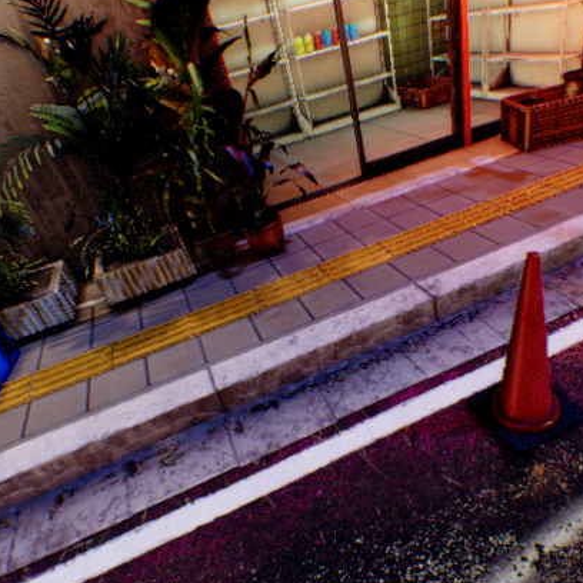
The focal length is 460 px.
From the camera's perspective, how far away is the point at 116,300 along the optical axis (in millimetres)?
3577

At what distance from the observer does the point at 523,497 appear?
1702 mm

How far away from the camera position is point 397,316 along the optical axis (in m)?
2.67

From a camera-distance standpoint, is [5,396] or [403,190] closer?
[5,396]

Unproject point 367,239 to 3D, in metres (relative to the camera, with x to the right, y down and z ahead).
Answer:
(0.62, -0.40, 3.61)

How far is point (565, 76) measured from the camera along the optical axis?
4574mm

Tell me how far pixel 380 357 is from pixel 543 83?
5.30 m

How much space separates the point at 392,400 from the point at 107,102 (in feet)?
9.47

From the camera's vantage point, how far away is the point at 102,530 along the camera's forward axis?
214 centimetres

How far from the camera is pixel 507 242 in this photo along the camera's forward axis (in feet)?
9.98

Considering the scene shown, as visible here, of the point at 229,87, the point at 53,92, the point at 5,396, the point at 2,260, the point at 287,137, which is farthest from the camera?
the point at 287,137

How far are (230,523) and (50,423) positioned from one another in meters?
1.26

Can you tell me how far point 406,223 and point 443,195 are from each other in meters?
0.59

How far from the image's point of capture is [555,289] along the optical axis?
9.12 ft

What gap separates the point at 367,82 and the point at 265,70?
350 centimetres

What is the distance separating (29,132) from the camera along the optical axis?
3.71 m

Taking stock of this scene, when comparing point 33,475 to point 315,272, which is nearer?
point 33,475

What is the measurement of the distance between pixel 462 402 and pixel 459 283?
0.84 metres

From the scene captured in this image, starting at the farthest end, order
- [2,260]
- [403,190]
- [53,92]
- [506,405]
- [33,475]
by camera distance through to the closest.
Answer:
[403,190]
[53,92]
[2,260]
[33,475]
[506,405]

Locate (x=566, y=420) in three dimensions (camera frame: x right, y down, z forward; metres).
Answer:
(1.25, 0.59, 1.91)

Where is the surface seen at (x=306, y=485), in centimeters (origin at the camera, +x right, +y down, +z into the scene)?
(7, 90, 205)

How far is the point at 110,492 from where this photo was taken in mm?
2320
